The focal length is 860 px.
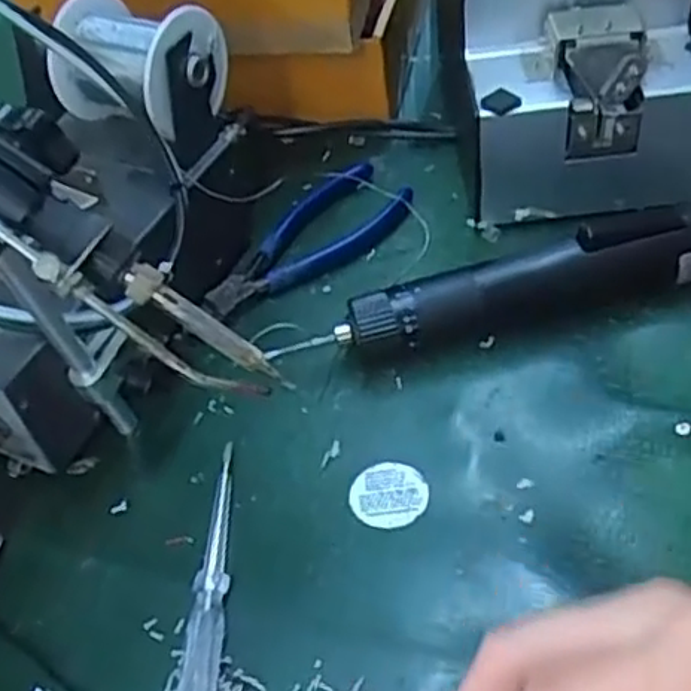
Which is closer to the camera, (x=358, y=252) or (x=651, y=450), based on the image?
(x=651, y=450)

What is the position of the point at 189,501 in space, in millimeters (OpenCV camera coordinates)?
(-70, 70, 396)

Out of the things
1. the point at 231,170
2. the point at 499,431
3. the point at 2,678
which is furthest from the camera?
the point at 231,170

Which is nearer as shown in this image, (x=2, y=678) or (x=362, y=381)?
(x=2, y=678)

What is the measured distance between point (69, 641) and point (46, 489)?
0.075 meters

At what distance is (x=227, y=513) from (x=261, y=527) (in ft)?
0.056

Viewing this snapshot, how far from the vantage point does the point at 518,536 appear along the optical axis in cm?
36.3

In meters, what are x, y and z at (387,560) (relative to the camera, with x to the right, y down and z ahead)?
(0.018, 0.089, 0.362)

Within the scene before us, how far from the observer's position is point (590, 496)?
373mm

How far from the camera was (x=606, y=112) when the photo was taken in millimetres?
430

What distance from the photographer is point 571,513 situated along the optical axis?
370 millimetres

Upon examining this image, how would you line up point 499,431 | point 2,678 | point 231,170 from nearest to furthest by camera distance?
point 2,678 → point 499,431 → point 231,170

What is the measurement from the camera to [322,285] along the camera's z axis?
474 mm

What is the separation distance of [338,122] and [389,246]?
0.321ft

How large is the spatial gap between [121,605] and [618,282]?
274 mm

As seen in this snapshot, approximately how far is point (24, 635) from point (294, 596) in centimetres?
11.1

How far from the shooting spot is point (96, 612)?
0.367 metres

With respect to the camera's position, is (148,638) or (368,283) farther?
(368,283)

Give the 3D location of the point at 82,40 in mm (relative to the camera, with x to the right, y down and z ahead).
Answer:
(-129, -150, 425)

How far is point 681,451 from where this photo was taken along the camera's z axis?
378 millimetres

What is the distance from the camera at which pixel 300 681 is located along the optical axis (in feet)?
1.110

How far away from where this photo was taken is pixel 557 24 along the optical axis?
1.417ft

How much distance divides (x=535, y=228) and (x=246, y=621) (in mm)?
259
